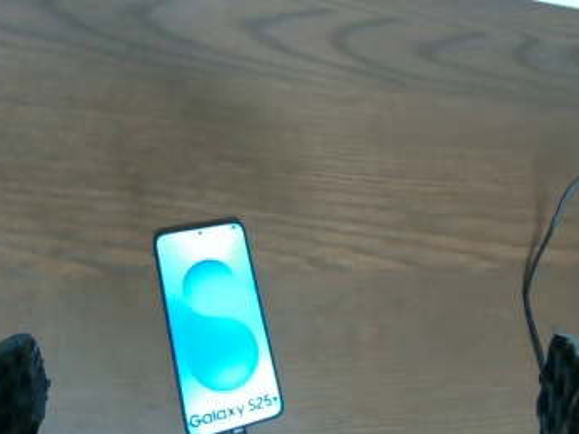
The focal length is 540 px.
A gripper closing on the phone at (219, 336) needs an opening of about 7.4 cm.
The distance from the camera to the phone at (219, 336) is 42.3 cm.
